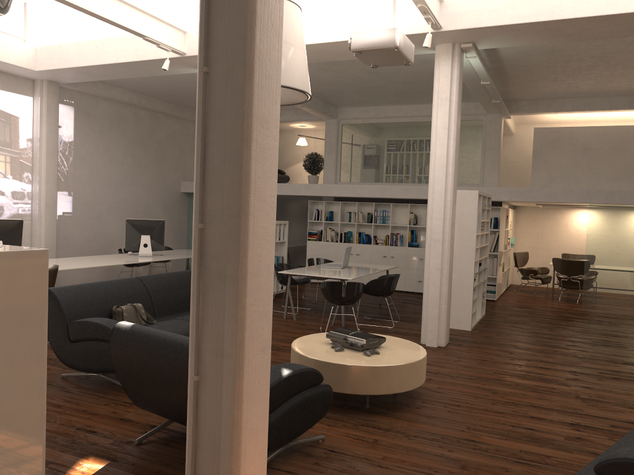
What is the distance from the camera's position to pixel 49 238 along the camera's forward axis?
43.3ft

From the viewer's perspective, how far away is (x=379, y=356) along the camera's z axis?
6.20 meters

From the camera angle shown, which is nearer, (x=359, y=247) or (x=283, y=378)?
(x=283, y=378)

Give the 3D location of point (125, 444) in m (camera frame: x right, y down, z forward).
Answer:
(-1.74, 1.88, 4.98)

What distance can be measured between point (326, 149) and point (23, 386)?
47.4 feet

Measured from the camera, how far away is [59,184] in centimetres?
1375

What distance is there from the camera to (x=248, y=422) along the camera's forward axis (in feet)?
11.2

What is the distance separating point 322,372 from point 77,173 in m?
10.9

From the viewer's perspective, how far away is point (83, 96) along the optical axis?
1427 centimetres

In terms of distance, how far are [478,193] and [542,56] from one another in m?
2.90

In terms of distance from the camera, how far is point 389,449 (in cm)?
509

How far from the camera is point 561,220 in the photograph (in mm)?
17781

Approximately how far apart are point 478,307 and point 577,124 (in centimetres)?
900

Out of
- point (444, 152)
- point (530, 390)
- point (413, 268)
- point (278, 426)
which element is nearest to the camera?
point (278, 426)

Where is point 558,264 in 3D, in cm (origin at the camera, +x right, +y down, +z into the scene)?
(652, 73, 1485)

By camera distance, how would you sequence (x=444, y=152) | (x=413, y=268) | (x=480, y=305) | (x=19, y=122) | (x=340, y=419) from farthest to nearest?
(x=413, y=268), (x=19, y=122), (x=480, y=305), (x=444, y=152), (x=340, y=419)

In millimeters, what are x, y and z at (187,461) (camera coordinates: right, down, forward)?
(-820, 1422, 3487)

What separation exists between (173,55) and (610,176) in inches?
438

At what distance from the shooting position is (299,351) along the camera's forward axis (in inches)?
247

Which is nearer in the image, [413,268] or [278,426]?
[278,426]

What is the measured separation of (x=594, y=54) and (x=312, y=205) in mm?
8785

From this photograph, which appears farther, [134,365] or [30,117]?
[30,117]

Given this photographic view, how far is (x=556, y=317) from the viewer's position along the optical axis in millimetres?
12415
